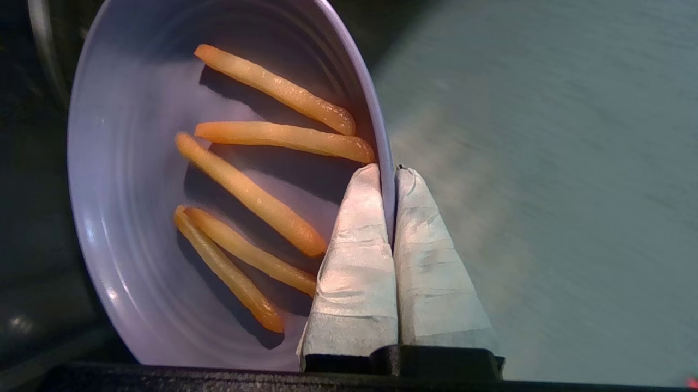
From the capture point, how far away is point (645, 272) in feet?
0.635

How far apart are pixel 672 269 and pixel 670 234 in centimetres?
1.9

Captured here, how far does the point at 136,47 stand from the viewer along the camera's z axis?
18.0 centimetres

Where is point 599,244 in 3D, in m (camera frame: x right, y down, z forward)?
(0.145, 0.027, 0.201)

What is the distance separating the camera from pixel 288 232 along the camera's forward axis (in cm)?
16.3

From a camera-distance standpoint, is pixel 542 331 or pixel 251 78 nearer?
pixel 251 78

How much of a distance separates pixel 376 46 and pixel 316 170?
123mm

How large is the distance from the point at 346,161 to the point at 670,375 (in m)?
0.220

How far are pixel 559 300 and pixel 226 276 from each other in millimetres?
198

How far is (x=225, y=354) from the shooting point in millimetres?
177

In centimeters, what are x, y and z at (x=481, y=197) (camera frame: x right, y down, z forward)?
(8.5, 0.0, 22.6)

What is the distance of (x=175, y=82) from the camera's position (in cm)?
19.1

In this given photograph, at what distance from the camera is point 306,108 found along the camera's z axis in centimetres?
15.7

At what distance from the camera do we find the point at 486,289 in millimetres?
234

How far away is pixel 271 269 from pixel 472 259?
13.7 centimetres

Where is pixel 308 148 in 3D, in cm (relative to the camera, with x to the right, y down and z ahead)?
(-1.9, -2.2, 15.6)

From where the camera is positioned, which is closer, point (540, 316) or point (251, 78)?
point (251, 78)

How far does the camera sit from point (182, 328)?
18.5 centimetres

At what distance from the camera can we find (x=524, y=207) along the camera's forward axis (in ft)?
0.708

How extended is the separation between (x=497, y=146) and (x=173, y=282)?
207 mm
